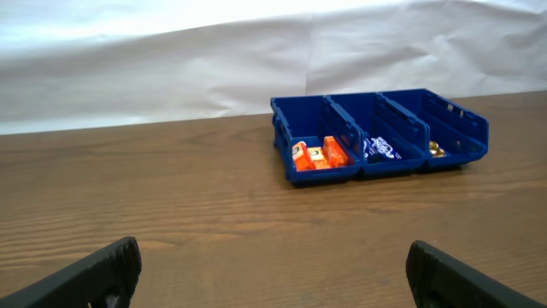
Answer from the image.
Input: Under 31 in from my fingertips to the orange box at (337,157)?
1. Yes
2. No
Output: 1
